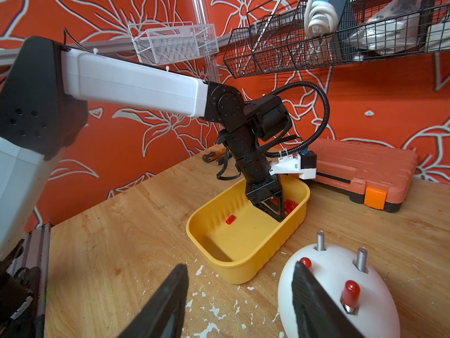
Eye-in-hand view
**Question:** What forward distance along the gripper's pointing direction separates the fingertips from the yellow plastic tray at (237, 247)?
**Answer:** ~20.8 centimetres

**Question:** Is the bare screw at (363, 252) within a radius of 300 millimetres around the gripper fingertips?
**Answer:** Yes

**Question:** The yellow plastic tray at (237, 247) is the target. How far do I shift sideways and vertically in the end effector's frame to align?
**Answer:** 0.7 centimetres left and 21.9 centimetres down

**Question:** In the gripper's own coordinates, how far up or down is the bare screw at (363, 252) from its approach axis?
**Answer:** 6.4 centimetres down

